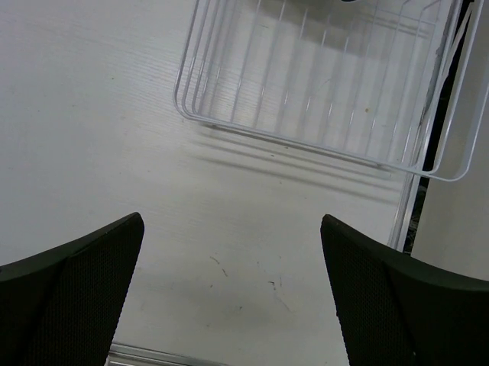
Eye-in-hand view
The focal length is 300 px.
How much lateral travel brings the tool tip in line with the rack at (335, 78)?
Right by 5.0 inches
Would moving the gripper 9.1 inches in its pointing direction leave it still before the rack? Write 1 for yes and 0 for no.
1
